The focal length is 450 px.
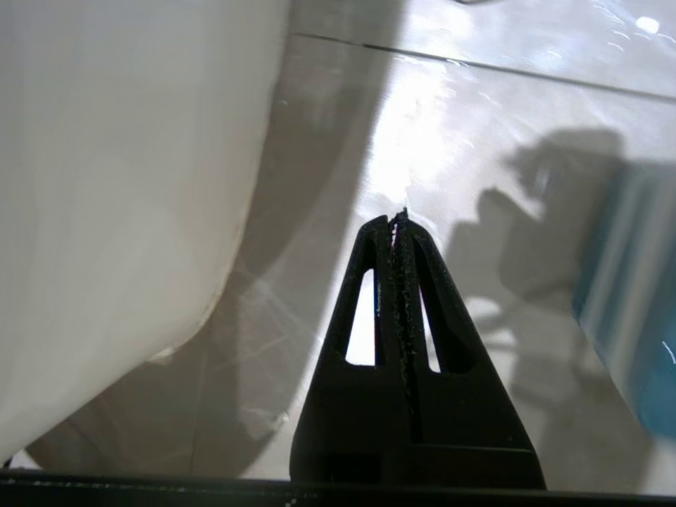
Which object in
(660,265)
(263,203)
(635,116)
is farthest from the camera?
(263,203)

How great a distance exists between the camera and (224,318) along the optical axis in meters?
0.406

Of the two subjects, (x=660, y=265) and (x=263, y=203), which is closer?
(x=660, y=265)

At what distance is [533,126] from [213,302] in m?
0.291

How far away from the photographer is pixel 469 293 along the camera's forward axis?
0.338 metres

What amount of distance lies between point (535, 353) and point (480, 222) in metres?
0.107

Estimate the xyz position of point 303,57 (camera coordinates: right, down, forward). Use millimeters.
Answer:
(-26, -149, 345)

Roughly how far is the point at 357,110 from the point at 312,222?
0.302 ft

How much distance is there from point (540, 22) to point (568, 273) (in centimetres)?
16.9

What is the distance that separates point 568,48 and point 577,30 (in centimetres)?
1.1

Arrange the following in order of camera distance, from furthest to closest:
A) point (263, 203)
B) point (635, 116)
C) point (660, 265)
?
1. point (263, 203)
2. point (635, 116)
3. point (660, 265)

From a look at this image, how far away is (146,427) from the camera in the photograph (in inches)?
18.20

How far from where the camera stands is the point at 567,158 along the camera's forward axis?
300mm

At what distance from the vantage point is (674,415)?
0.503 ft

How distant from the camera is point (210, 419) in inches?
17.10

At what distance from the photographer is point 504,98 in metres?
0.304

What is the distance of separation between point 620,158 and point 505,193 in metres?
0.074

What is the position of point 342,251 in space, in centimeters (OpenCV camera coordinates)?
(0.4, -0.2, 36.0)

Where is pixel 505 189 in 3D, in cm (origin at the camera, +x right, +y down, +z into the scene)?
(11.8, -4.5, 31.5)

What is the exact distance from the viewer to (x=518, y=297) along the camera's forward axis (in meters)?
0.329

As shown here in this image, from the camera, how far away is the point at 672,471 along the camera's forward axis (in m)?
0.317
